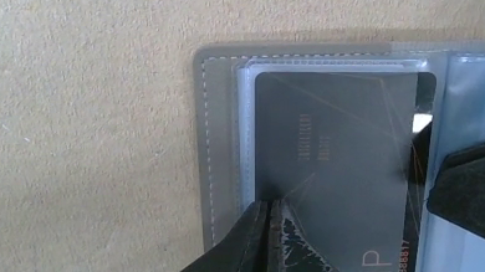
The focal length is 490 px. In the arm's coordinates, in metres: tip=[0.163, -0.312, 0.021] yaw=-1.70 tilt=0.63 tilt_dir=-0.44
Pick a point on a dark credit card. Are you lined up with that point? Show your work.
Dark credit card: at (337, 153)
Going straight down, the gripper lands at: (263, 197)
Gap right in the image: about 0.021 m
Gap up in the image: about 0.016 m
Image right, in the arm's axes = (cos(yaw), sin(yaw)) = (cos(-1.70), sin(-1.70)) = (-0.129, -0.992)
Image up, in the arm's axes = (-sin(yaw), cos(yaw)) = (0.992, -0.129)
Move = gap right * image right + gap up * image up = 0.021 * (-0.129, -0.992) + 0.016 * (0.992, -0.129) = (0.013, -0.023) m
New position = tip + move = (0.163, -0.312) + (0.013, -0.023) = (0.176, -0.335) m
Distance to move = sqrt(0.013^2 + (-0.023)^2) = 0.026 m
Lined up (within 0.02 m)? 0.026 >= 0.02, so no
